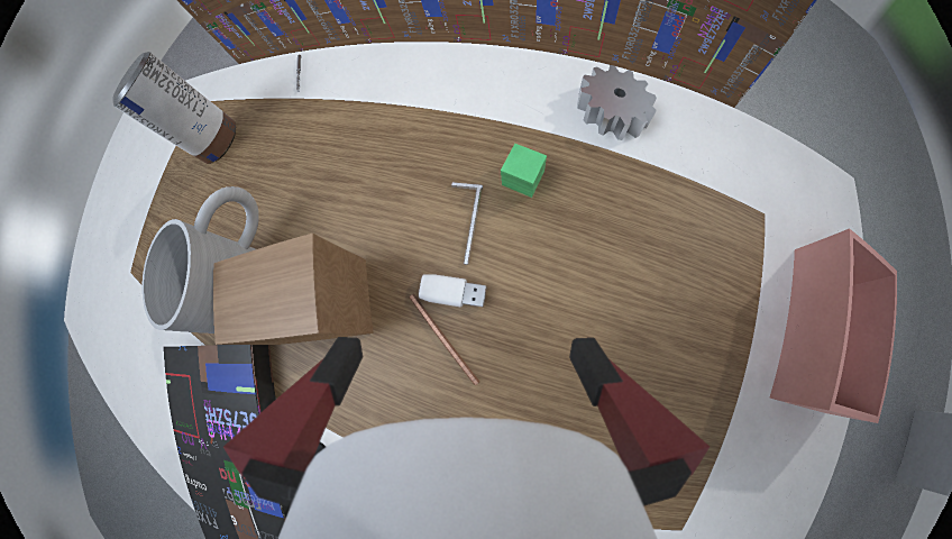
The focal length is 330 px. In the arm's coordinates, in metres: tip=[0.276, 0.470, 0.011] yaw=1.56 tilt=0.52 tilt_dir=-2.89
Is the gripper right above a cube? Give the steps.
Cube: pixel (523, 170)
Going straight down, the gripper lands at: (482, 344)
Error right in the picture ≈ 0.026 m
Error up in the picture ≈ 0.096 m
Picture right, in the arm's axes = (cos(yaw), sin(yaw)) = (cos(1.56), sin(1.56)) = (0.011, 1.000)
Picture up, in the arm's axes = (-sin(yaw), cos(yaw)) = (-1.000, 0.011)
Move = error right * picture right + error up * picture up = 0.026 * (0.011, 1.000) + 0.096 * (-1.000, 0.011) = (-0.096, 0.027) m
Target = tip + move = (0.276, 0.470) + (-0.096, 0.027) = (0.180, 0.497) m
Length of the move = sqrt((-0.096)^2 + 0.027^2) = 0.100 m
Lined up (within 0.02 m)? 0.100 >= 0.02, so no
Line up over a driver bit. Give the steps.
Driver bit: pixel (444, 339)
Going straight down, the gripper lands at: (482, 344)
Error right in the picture ≈ -0.021 m
Error up in the picture ≈ 0.003 m
Picture right, in the arm's axes = (cos(yaw), sin(yaw)) = (cos(1.56), sin(1.56)) = (0.011, 1.000)
Picture up, in the arm's axes = (-sin(yaw), cos(yaw)) = (-1.000, 0.011)
Move = error right * picture right + error up * picture up = -0.021 * (0.011, 1.000) + 0.003 * (-1.000, 0.011) = (-0.003, -0.021) m
Target = tip + move = (0.276, 0.470) + (-0.003, -0.021) = (0.273, 0.449) m
Length of the move = sqrt((-0.003)^2 + (-0.021)^2) = 0.021 m
Lined up before the move (within 0.02 m)? 0.021 >= 0.02, so no
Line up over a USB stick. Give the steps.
USB stick: pixel (451, 291)
Going straight down, the gripper lands at: (482, 344)
Error right in the picture ≈ -0.016 m
Error up in the picture ≈ 0.030 m
Picture right, in the arm's axes = (cos(yaw), sin(yaw)) = (cos(1.56), sin(1.56)) = (0.011, 1.000)
Picture up, in the arm's axes = (-sin(yaw), cos(yaw)) = (-1.000, 0.011)
Move = error right * picture right + error up * picture up = -0.016 * (0.011, 1.000) + 0.030 * (-1.000, 0.011) = (-0.030, -0.016) m
Target = tip + move = (0.276, 0.470) + (-0.030, -0.016) = (0.246, 0.454) m
Length of the move = sqrt((-0.030)^2 + (-0.016)^2) = 0.034 m
Lined up before the move (within 0.02 m)? 0.034 >= 0.02, so no
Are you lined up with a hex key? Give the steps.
Hex key: pixel (474, 217)
Going straight down, the gripper lands at: (482, 344)
Error right in the picture ≈ -0.004 m
Error up in the picture ≈ 0.075 m
Picture right, in the arm's axes = (cos(yaw), sin(yaw)) = (cos(1.56), sin(1.56)) = (0.011, 1.000)
Picture up, in the arm's axes = (-sin(yaw), cos(yaw)) = (-1.000, 0.011)
Move = error right * picture right + error up * picture up = -0.004 * (0.011, 1.000) + 0.075 * (-1.000, 0.011) = (-0.075, -0.003) m
Target = tip + move = (0.276, 0.470) + (-0.075, -0.003) = (0.201, 0.467) m
Length of the move = sqrt((-0.075)^2 + (-0.003)^2) = 0.075 m
Lined up (within 0.02 m)? 0.075 >= 0.02, so no
